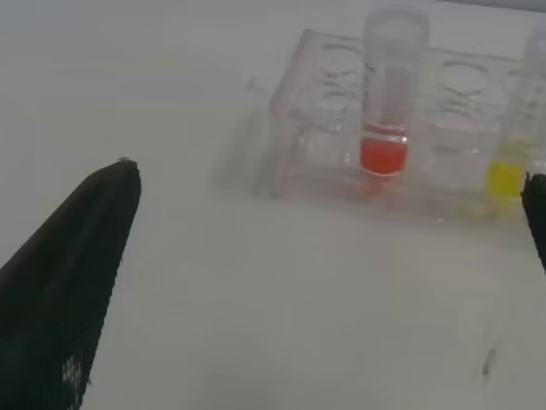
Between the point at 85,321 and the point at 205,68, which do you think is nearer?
the point at 85,321

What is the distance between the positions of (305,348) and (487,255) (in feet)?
0.39

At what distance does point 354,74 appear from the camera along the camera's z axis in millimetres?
355

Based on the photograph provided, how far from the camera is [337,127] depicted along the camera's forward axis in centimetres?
33.3

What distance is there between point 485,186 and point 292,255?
0.12 metres

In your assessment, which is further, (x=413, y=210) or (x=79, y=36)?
(x=79, y=36)

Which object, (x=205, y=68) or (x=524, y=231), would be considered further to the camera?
(x=205, y=68)

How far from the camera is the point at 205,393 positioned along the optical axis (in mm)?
263

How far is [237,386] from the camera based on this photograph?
10.35 inches

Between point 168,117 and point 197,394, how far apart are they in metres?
0.21

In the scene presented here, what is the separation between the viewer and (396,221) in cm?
31.7

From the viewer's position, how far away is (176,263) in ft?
1.02

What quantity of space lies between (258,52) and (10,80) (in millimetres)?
206

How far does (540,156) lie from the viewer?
0.27 m

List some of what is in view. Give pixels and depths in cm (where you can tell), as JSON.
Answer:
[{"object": "clear rack", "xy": [316, 152]}, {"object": "yellow-liquid tube", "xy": [532, 122], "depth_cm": 25.3}]

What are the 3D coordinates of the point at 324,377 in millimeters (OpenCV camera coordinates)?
(26, 87, 262)

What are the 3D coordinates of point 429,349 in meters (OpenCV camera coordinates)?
(0.081, 0.075, 0.266)

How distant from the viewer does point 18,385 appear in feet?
0.23
